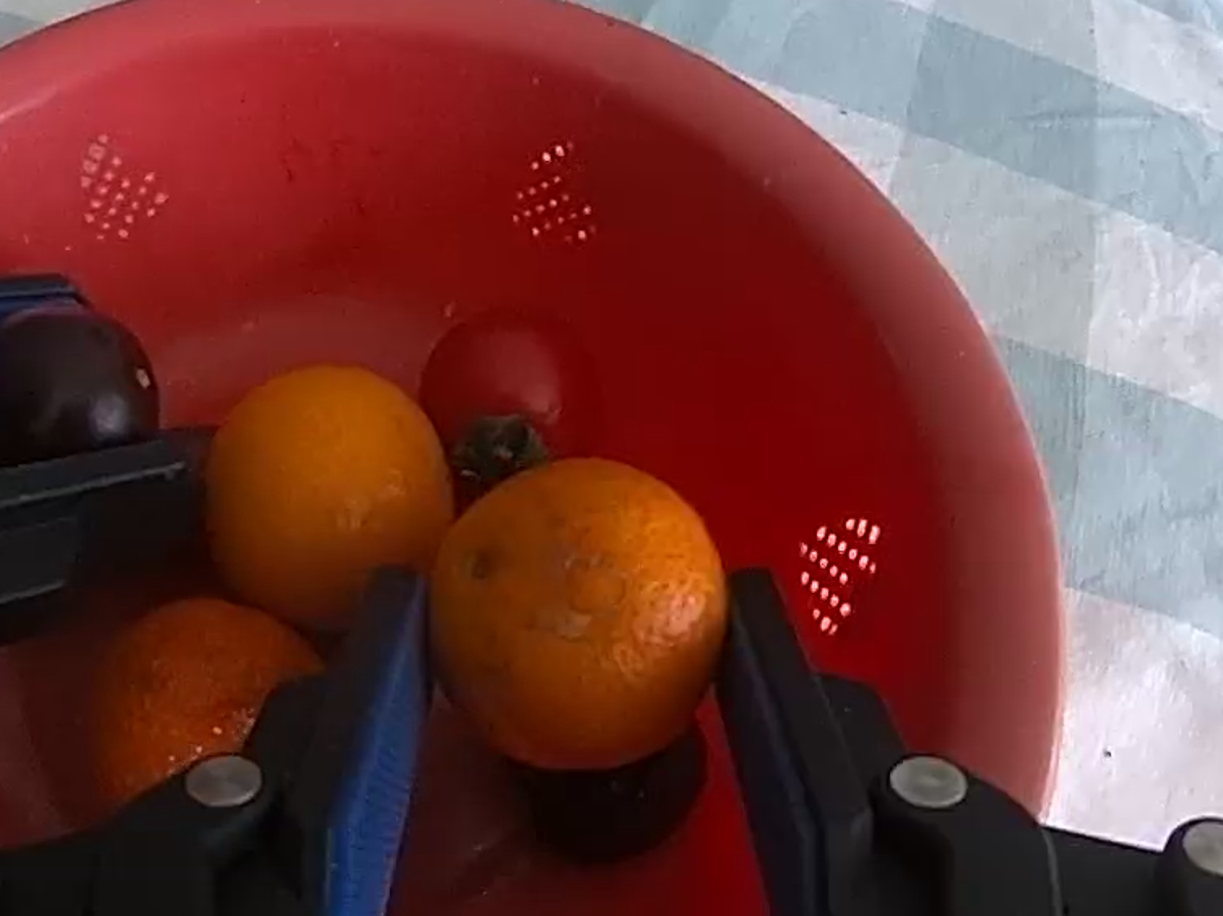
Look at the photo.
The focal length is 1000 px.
Compared with the mandarin at (x=194, y=705), does the dark purple fruit at (x=67, y=384) have more room between it and the photo's bottom edge? yes
For a viewer looking at a mirror reflection of this photo, which item sits on the right-hand side, the red tomato at (x=505, y=372) or the mandarin at (x=194, y=705)? the mandarin
If you slide a sheet of paper down over the printed photo from its top edge, which of the dark purple fruit at (x=67, y=384) or the mandarin at (x=194, y=705) gets hidden first? the dark purple fruit
Imagine walking toward the camera from a point far beyond both objects along its line of sight. Which would you reach first, the orange at (x=579, y=611) or the red tomato at (x=505, y=372)? the red tomato
Split the photo with one vertical cut so the dark purple fruit at (x=67, y=384) and the orange at (x=579, y=611) land in different parts: is the dark purple fruit at (x=67, y=384) in the right or left part? left
If a visual-servo error is the red tomato at (x=505, y=372)'s pixel position minus the dark purple fruit at (x=67, y=384)'s, does the x part of that error point left or right? right
